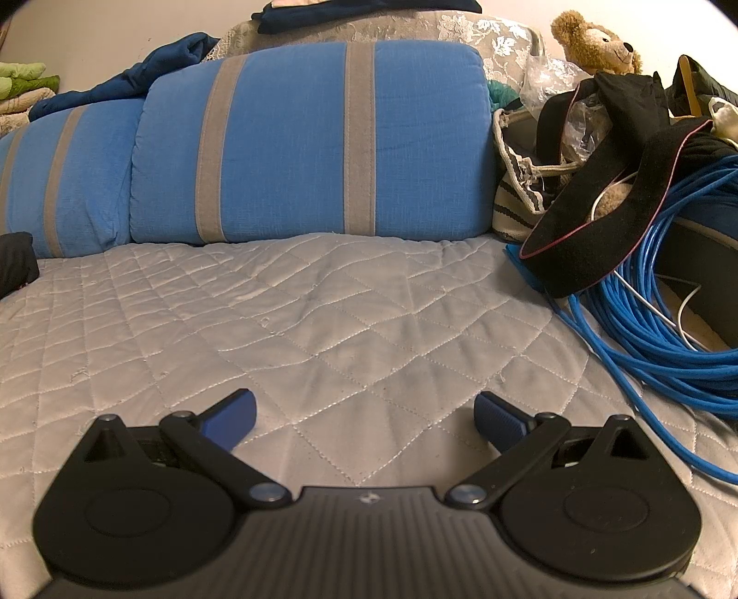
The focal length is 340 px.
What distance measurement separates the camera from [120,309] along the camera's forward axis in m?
0.286

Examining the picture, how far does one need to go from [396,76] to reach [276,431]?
1.563ft

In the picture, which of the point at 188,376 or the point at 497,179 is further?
the point at 497,179

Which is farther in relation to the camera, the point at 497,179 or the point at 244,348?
the point at 497,179

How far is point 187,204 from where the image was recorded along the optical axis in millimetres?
454

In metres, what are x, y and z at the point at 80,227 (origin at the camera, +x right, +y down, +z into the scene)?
(-0.516, -0.152, 0.451)

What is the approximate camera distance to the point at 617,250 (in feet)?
0.761

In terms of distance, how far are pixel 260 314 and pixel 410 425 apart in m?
0.163

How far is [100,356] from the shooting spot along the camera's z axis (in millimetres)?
205

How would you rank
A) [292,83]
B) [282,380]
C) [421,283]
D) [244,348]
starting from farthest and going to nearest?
[292,83] > [421,283] > [244,348] > [282,380]

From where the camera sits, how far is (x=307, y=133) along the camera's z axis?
1.388 feet

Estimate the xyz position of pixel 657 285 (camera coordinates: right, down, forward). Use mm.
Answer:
(319, -28, 275)

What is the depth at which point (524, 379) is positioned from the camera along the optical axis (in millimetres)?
184

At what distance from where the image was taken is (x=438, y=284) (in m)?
0.310

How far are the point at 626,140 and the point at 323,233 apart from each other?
402 millimetres

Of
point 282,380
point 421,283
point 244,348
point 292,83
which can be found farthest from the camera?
point 292,83

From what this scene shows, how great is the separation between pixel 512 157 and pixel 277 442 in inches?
16.26

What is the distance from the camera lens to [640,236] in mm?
227

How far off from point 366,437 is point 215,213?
0.427 m

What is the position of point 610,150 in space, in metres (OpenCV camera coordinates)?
(0.295, -0.194, 0.304)

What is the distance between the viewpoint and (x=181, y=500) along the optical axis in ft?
0.160

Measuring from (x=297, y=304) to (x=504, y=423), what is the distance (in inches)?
8.01

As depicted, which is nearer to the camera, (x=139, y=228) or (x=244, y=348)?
(x=244, y=348)
